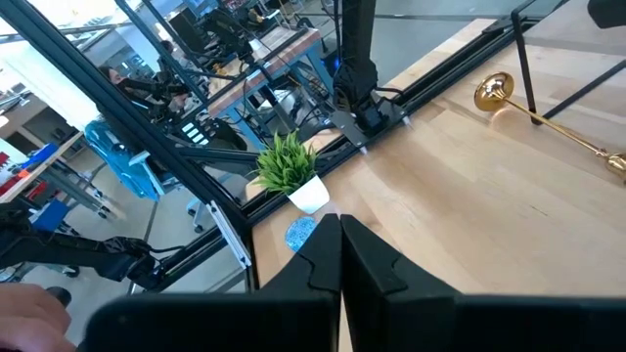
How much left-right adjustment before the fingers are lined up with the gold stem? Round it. 0.34 m to the right, more or less.
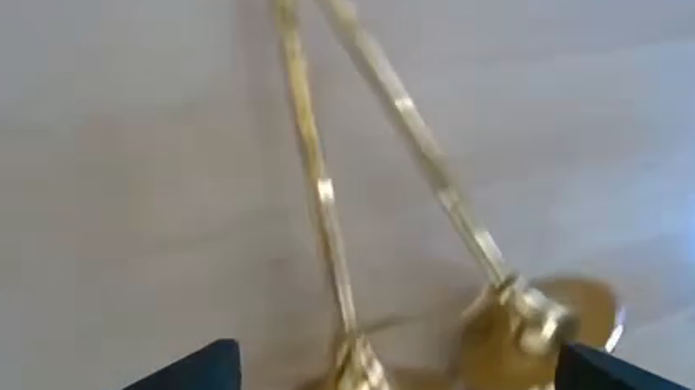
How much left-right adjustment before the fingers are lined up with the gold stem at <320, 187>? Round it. 0.02 m to the left, more or less.
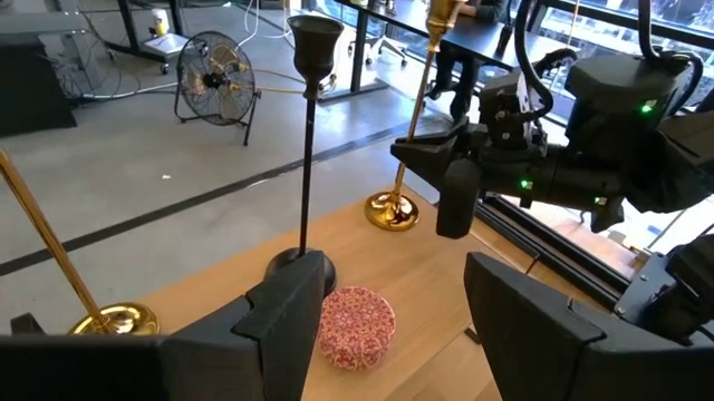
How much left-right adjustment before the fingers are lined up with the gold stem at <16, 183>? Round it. 0.18 m to the left, more or less.
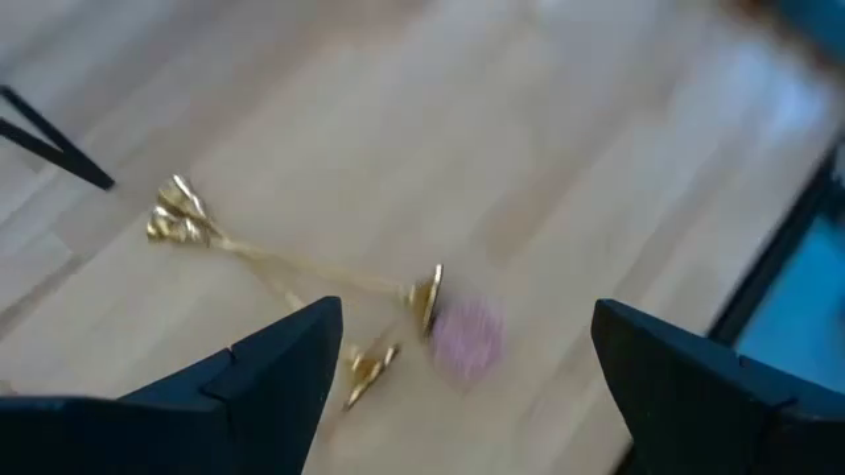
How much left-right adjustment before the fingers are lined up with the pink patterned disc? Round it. 0.02 m to the right, more or less.
